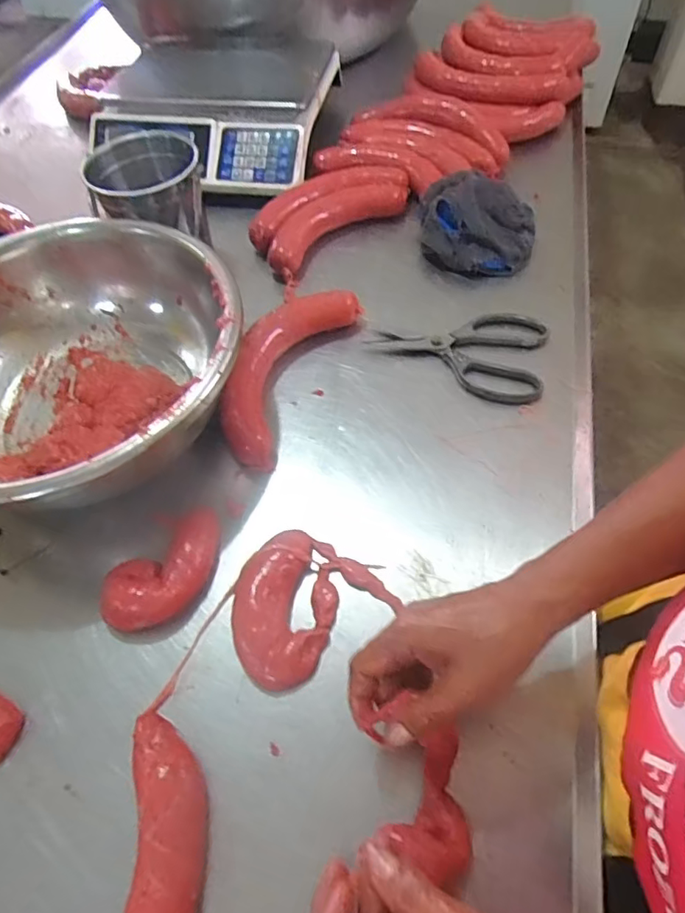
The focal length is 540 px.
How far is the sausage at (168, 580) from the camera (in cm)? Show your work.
Edge pixels: (102, 618), (220, 532)
Actual size ≈ 12.8 cm
Size in pixels = √((220 − 102)² + (618 − 532)²) = 146 px
Distance from the camera = focal length × actual size ÷ size in pixels = 540 × 12.8 ÷ 146 = 47.3 cm
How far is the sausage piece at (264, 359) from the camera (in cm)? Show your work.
Edge pixels: (345, 291), (242, 465)
Actual size ≈ 22.0 cm
Size in pixels = √((345 − 242)² + (465 − 291)²) = 202 px
Distance from the camera = focal length × actual size ÷ size in pixels = 540 × 22.0 ÷ 202 = 58.8 cm
